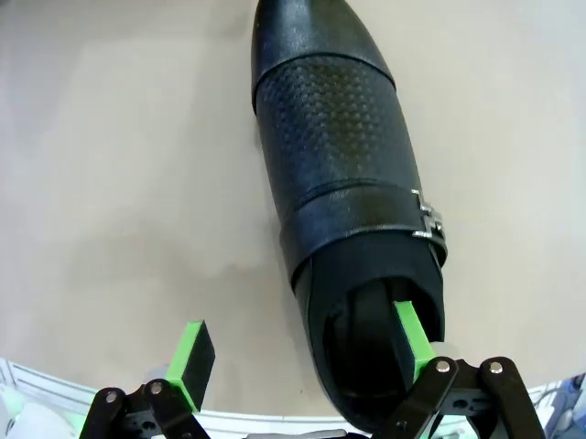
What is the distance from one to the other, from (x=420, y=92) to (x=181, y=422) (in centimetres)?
22.4

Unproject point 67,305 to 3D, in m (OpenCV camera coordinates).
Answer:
(-0.182, 0.065, 0.218)

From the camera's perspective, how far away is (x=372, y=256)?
129mm

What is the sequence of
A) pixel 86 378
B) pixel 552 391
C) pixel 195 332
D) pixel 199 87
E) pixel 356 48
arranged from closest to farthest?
1. pixel 195 332
2. pixel 356 48
3. pixel 199 87
4. pixel 86 378
5. pixel 552 391

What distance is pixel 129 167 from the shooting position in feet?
0.662

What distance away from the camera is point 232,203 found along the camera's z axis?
0.211 m

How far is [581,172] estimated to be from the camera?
22.0cm

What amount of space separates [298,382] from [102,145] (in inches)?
8.91

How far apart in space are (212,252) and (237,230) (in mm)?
23

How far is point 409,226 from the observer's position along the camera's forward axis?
0.133 m

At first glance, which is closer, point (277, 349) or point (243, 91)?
point (243, 91)

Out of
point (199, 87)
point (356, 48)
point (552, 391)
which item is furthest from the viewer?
point (552, 391)

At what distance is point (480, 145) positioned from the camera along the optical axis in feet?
0.694

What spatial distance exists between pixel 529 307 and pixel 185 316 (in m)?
0.291

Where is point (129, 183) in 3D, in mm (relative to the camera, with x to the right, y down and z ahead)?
(-111, -27, 204)

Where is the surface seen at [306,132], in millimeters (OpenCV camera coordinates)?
(5, -42, 148)

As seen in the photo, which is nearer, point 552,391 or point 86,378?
point 86,378

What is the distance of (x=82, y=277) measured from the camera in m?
0.214

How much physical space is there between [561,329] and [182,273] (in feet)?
1.189

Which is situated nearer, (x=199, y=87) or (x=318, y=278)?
(x=318, y=278)

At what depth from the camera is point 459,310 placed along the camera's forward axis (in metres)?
0.236

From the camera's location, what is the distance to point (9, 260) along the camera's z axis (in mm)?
208

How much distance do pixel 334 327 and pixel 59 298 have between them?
22.1cm
